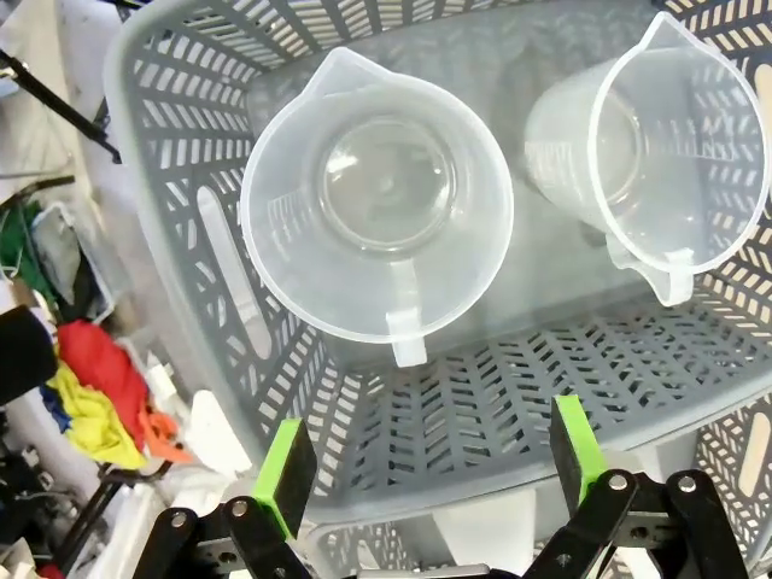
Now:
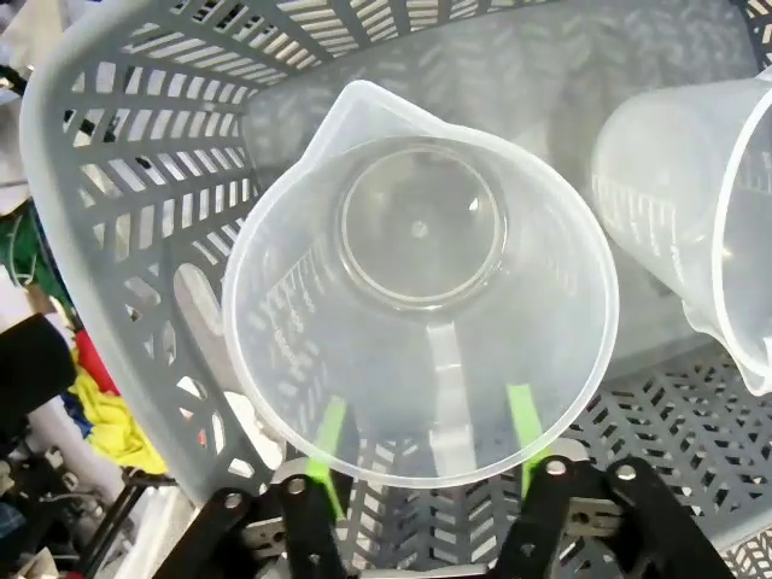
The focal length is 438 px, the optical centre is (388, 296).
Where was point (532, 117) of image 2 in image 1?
[476, 98]
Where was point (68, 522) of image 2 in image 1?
[42, 524]
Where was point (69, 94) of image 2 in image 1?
[141, 49]
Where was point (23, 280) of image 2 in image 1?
[9, 272]
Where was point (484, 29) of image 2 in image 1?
[439, 30]
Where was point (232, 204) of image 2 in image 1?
[237, 155]
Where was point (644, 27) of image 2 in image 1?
[571, 27]
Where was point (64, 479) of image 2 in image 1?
[40, 478]
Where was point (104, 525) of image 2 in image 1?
[78, 524]
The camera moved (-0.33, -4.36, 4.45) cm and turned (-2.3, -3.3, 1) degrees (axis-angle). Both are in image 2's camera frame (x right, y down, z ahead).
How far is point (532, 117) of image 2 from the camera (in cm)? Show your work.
Match in image 1: (476, 98)
Lens distortion: too large to triangulate
Depth ≈ 18.1 cm
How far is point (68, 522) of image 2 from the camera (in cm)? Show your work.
Match in image 1: (42, 524)
Lens distortion: too large to triangulate
Depth ≈ 165.5 cm
